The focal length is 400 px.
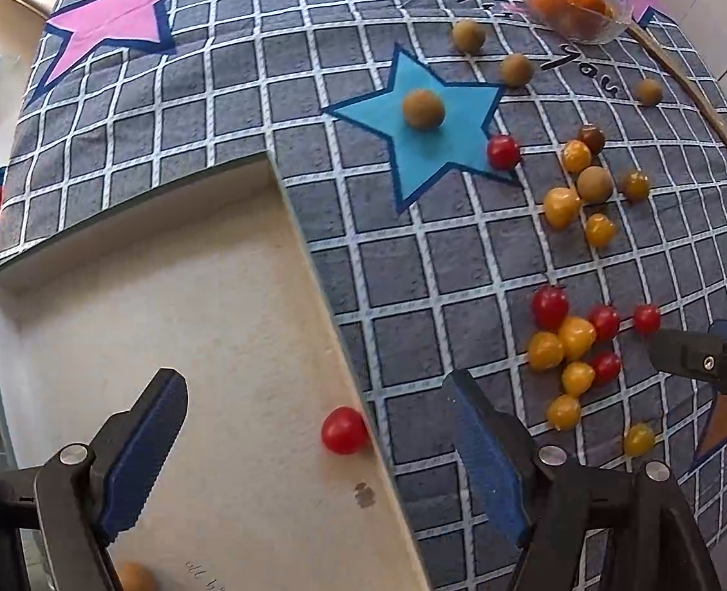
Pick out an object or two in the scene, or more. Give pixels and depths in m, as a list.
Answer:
- red tomato [344, 430]: 0.184 m
- white tray [155, 317]: 0.206 m

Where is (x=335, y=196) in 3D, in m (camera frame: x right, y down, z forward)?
(-0.016, -0.059, 0.230)

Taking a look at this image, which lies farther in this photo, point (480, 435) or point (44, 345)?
point (44, 345)

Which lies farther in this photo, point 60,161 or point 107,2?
point 107,2

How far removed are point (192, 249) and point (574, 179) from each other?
0.256 metres

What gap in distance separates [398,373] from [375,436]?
46 mm

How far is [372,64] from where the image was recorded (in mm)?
253

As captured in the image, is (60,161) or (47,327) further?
(60,161)

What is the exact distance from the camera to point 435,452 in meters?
0.203

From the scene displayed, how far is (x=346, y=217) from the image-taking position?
22.7cm

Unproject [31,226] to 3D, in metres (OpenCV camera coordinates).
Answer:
(-0.241, -0.047, 0.213)

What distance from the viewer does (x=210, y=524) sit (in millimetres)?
183

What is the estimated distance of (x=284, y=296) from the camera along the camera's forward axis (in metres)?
0.214

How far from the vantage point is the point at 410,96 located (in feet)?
0.736

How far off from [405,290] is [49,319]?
0.746 feet

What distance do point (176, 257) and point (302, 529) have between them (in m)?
0.171

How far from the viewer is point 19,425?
168 millimetres

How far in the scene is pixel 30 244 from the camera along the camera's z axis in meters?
0.210
